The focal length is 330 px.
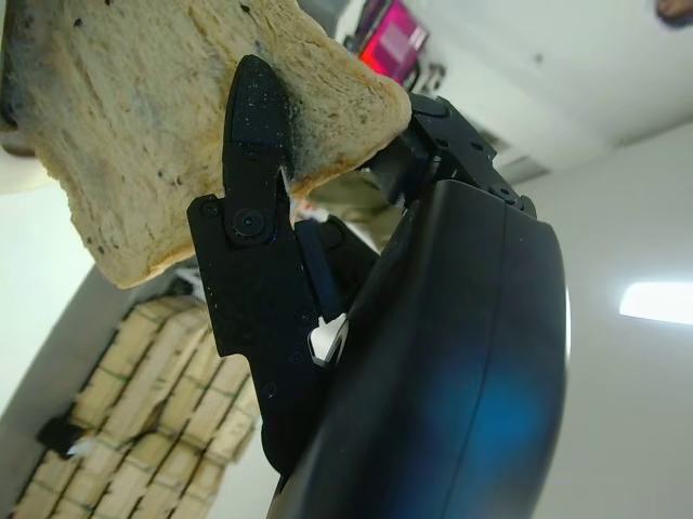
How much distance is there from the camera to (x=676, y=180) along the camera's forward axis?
2.21 m

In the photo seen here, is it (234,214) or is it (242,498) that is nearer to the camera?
(234,214)

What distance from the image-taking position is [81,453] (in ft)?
7.30

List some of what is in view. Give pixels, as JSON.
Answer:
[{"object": "bread", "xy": [130, 109]}]

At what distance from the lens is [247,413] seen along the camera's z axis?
2612mm

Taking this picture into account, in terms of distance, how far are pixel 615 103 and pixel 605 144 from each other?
46.7cm

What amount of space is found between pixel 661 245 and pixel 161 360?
357.8 cm

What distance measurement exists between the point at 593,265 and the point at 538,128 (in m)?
1.26

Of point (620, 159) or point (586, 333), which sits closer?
point (586, 333)

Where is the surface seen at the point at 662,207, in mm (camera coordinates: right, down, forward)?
(2240, -338, 2202)

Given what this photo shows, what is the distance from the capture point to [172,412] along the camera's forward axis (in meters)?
2.51

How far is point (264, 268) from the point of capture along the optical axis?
0.242 feet

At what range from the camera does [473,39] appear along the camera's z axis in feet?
7.45

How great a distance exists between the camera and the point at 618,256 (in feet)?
7.48

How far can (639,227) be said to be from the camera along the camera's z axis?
2.27 m

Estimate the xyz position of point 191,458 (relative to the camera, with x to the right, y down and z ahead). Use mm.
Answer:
(-1086, 1509, 2409)

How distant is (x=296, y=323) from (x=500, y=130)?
3.46m

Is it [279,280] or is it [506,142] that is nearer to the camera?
[279,280]
